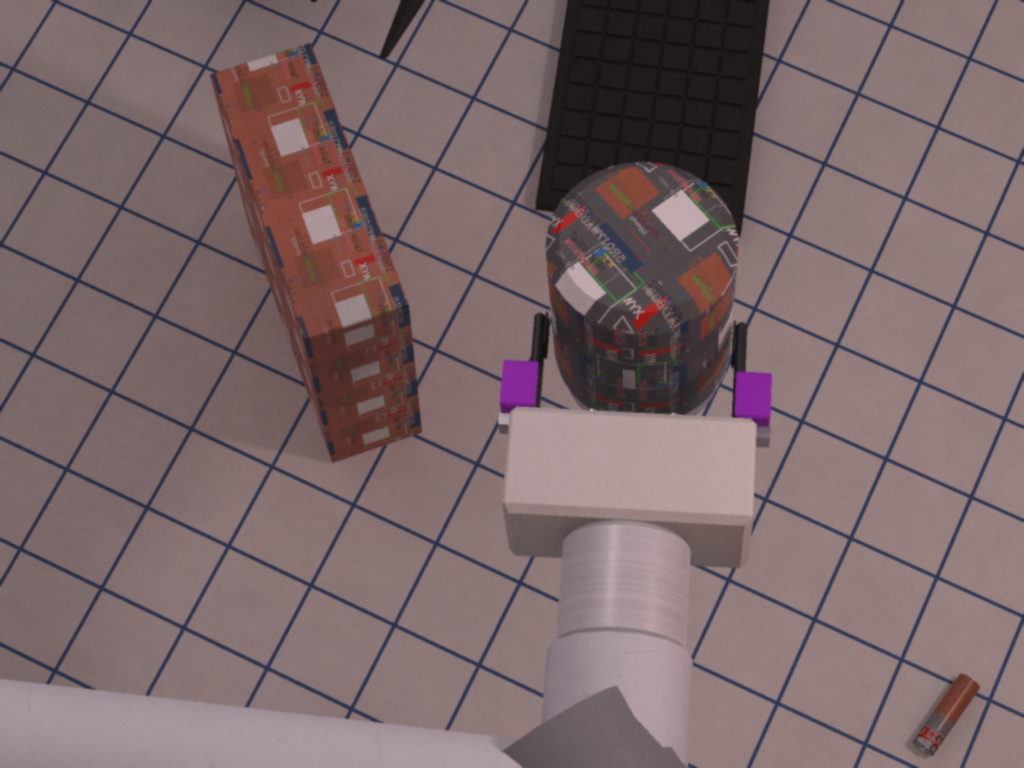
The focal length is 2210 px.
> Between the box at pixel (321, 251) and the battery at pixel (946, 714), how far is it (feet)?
1.5
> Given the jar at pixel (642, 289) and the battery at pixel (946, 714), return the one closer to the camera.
jar
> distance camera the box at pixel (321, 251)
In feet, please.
3.8
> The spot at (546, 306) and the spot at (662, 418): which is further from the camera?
spot at (546, 306)
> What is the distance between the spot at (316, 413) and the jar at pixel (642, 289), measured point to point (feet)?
1.5
